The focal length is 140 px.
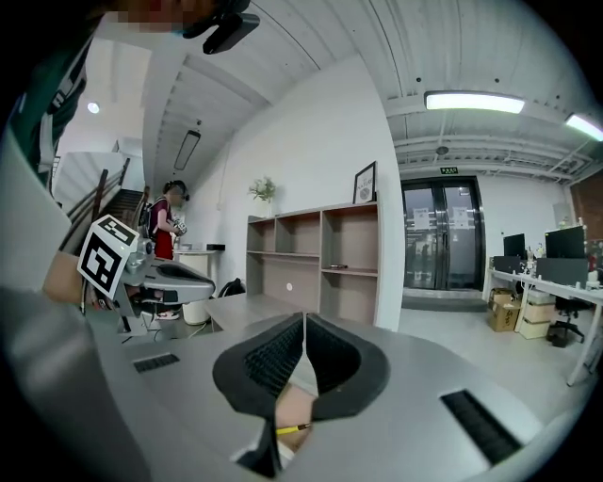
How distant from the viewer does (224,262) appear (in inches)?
59.86

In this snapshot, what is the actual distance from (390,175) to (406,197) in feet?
9.445

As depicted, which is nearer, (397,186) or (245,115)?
(397,186)

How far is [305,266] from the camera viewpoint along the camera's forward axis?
2.819ft

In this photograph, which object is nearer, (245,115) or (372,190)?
(372,190)

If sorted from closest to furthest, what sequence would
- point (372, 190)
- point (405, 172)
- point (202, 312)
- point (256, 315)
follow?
1. point (372, 190)
2. point (256, 315)
3. point (202, 312)
4. point (405, 172)

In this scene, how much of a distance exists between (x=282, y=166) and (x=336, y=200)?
59.1 cm

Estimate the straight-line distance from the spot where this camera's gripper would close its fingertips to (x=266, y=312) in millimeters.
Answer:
771

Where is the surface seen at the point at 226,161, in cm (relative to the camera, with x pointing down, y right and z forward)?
(-118.5, -117.1, 179.8)

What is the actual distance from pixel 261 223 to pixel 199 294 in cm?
91.4

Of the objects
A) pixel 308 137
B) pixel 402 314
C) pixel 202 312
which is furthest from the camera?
pixel 402 314

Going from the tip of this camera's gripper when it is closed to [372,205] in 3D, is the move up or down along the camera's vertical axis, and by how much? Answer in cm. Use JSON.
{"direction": "up", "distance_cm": 19.7}

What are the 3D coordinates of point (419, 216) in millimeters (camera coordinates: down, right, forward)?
(-535, 2464, 2552)

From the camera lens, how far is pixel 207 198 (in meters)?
2.120

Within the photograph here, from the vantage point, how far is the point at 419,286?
8.071 feet

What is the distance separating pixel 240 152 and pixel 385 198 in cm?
177.9

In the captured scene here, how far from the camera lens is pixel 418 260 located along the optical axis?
8.277ft

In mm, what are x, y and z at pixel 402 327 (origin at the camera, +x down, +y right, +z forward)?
(1366, 1539, 1778)

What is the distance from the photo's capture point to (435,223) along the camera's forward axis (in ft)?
7.727

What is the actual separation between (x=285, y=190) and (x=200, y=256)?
3.534 feet

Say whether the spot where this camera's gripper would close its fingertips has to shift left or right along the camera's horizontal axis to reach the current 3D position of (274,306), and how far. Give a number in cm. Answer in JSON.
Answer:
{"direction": "left", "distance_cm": 18.7}

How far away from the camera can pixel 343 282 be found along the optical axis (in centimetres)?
70.9

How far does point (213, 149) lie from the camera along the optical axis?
2142 mm

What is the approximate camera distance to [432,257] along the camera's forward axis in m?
2.362

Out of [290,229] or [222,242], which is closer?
[290,229]

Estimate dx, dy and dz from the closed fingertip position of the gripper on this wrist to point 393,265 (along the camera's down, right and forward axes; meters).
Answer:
(0.057, 0.407, 0.474)

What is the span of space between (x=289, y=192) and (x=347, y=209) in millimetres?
510
